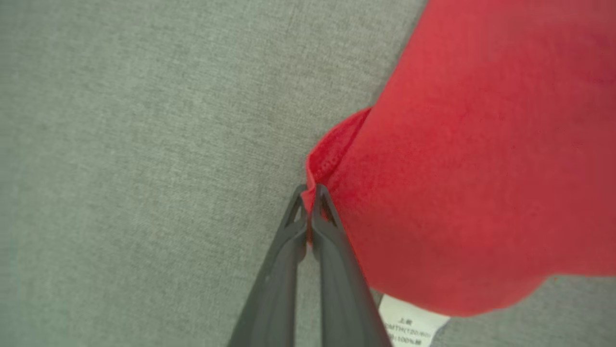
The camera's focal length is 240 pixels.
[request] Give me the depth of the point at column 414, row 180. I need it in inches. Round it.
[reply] I'd estimate 4 inches.
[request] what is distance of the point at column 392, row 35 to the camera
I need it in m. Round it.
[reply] The camera is 0.10 metres from the point at column 392, row 35.
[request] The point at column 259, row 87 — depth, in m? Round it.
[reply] 0.10 metres.
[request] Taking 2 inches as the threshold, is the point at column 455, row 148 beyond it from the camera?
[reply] yes
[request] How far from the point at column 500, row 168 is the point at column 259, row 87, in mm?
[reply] approx 107 millimetres
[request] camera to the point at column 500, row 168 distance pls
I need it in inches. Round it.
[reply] It's roughly 4 inches from the lens.
